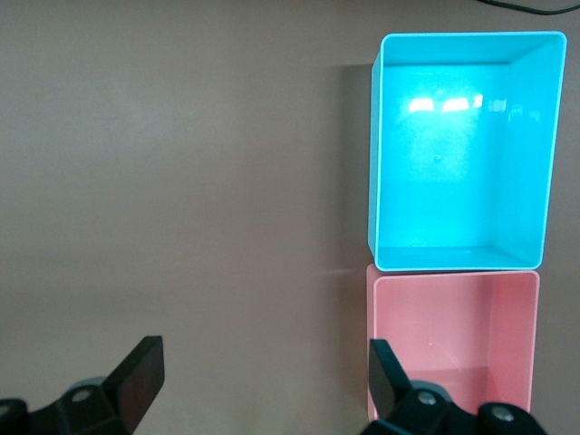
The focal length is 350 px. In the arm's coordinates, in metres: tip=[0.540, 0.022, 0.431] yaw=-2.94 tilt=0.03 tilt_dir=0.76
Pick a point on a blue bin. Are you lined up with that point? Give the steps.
Blue bin: pixel (375, 163)
Going straight down, the gripper lands at: (289, 220)
Error right in the picture ~ 0.126 m
Error up in the picture ~ 0.093 m
Picture right, in the arm's axes = (cos(yaw), sin(yaw)) = (cos(-2.94), sin(-2.94)) = (-0.980, -0.200)
Picture up, in the arm's axes = (-sin(yaw), cos(yaw)) = (0.200, -0.980)
Move = error right * picture right + error up * picture up = 0.126 * (-0.980, -0.200) + 0.093 * (0.200, -0.980) = (-0.105, -0.116) m
New position = tip + move = (0.540, 0.022) + (-0.105, -0.116) = (0.435, -0.094) m
Distance to move = sqrt((-0.105)**2 + (-0.116)**2) = 0.156 m
Lined up (within 0.02 m)? 0.156 >= 0.02, so no
